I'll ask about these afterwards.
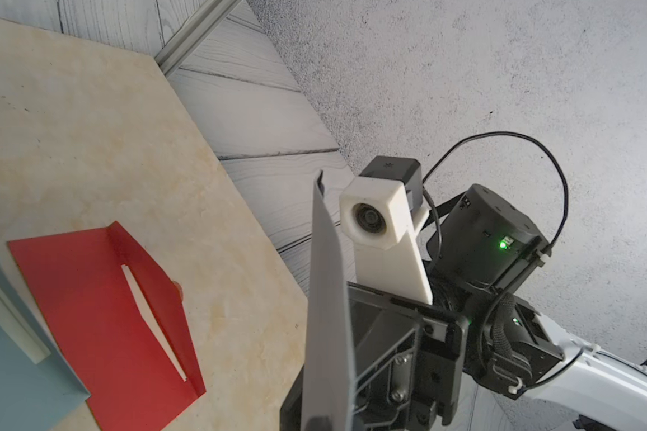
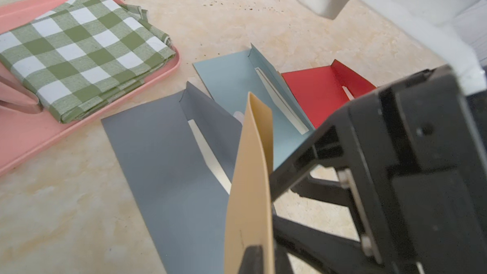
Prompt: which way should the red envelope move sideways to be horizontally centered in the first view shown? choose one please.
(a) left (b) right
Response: (b) right

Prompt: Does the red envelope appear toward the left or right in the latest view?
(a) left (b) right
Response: (b) right

